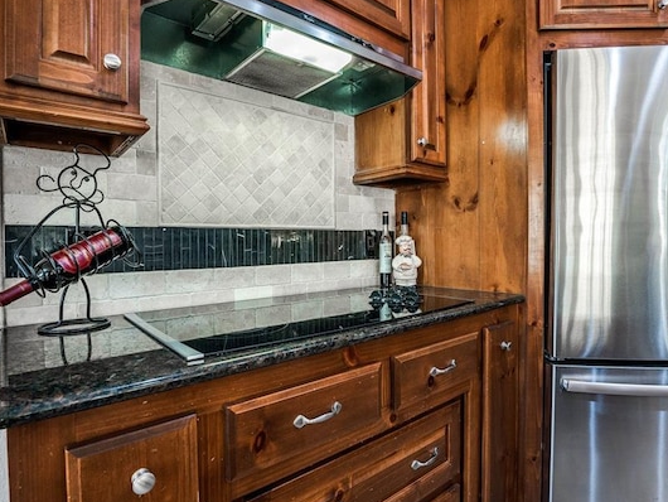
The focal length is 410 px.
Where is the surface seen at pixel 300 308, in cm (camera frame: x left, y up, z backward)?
(11, -19, -134)

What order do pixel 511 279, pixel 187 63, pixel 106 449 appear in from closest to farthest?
pixel 106 449 → pixel 187 63 → pixel 511 279

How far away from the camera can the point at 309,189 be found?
1729 mm

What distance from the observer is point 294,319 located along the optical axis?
115 cm

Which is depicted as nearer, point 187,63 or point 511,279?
point 187,63

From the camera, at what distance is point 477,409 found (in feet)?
4.56

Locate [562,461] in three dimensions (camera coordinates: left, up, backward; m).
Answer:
(-0.86, -0.79, -1.54)

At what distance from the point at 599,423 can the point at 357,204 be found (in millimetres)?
1282

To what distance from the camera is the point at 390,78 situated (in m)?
1.54

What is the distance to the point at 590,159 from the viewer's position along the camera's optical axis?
1482mm

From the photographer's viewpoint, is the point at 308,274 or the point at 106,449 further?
the point at 308,274

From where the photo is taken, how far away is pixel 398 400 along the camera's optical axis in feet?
3.58

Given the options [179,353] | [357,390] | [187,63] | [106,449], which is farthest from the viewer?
[187,63]

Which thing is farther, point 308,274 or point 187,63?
point 308,274

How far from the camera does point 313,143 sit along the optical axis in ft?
5.73

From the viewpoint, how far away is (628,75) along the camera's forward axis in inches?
57.4

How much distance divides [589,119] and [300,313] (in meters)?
1.24

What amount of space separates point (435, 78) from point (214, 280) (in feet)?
3.93

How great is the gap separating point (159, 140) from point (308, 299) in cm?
74

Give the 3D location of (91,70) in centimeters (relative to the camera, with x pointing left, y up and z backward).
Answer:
(53, 39, -89)

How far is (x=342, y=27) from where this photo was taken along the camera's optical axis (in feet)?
4.47

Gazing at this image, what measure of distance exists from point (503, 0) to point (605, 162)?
76 centimetres

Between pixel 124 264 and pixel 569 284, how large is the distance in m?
1.52
